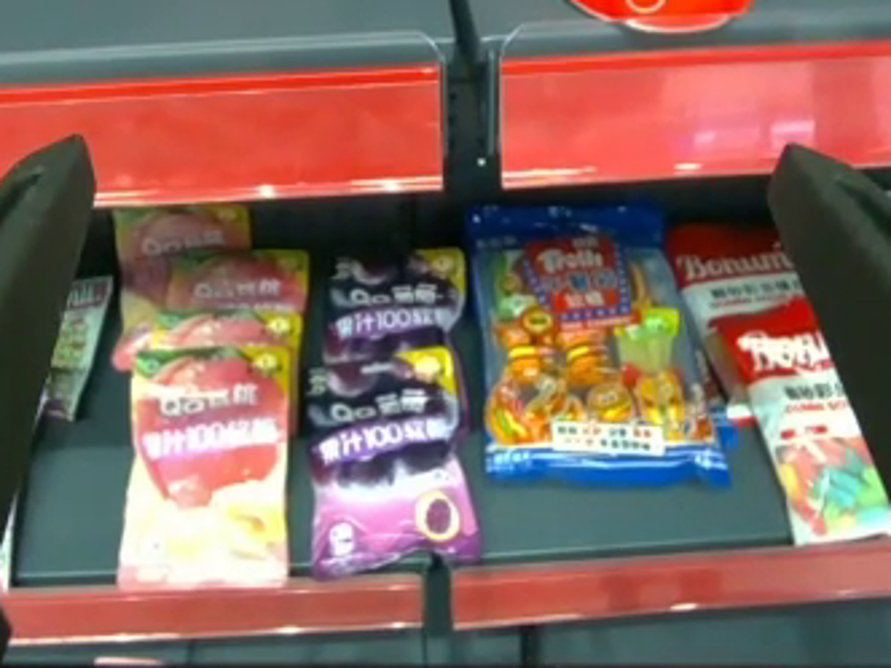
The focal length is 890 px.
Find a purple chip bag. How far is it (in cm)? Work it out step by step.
Pixel: (393, 508)
Endpoints: (309, 418), (459, 409)
Size in the image = √((459 − 309)² + (418 − 409)²) = 150 px
True size ≈ 10.3 cm
Distance from the camera = focal length × true size / size in the image = 890 × 10.3 / 150 = 61.1 cm
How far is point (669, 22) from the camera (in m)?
0.27
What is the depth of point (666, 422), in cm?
58.3
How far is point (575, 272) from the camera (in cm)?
65.5
